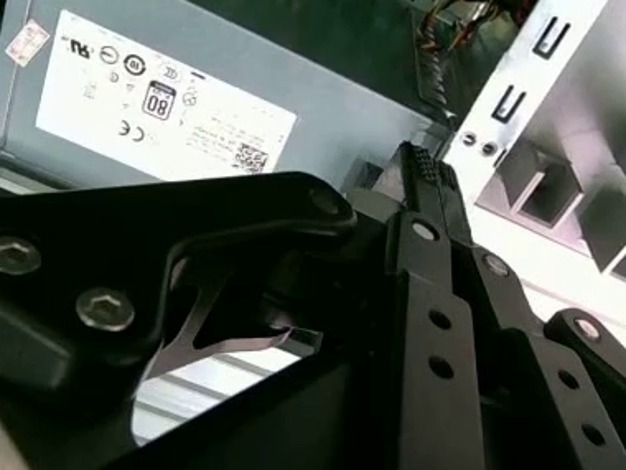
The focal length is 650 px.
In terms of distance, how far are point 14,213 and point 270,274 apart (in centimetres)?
4.2

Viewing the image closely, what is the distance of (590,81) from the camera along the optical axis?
0.343 m

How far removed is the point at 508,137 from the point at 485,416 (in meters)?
0.119

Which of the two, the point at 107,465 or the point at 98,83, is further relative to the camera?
the point at 98,83

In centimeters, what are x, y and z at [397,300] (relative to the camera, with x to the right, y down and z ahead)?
(1.2, 1.0, 9.5)

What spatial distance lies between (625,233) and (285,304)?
11.76 inches

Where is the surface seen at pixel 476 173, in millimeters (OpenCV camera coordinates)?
(51, -19, 199)

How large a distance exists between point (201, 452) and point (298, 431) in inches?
0.48

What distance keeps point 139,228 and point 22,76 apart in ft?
0.482

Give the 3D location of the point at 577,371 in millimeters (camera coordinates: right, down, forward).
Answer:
(40, 21, 95)

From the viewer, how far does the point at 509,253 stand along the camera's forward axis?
415 millimetres

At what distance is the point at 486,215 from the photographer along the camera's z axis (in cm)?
40.2

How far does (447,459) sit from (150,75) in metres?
0.172

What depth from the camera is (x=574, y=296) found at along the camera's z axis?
427 mm

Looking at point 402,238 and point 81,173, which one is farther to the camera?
point 81,173

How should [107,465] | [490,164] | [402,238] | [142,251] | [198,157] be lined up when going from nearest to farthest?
[107,465] < [142,251] < [402,238] < [490,164] < [198,157]

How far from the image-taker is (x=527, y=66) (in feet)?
0.584

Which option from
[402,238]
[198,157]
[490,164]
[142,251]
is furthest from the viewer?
[198,157]

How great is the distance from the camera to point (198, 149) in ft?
0.725

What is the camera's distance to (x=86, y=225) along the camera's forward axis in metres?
0.090

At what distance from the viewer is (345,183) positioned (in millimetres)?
220

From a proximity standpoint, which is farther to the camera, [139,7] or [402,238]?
[139,7]

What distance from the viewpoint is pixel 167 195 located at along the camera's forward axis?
102 millimetres
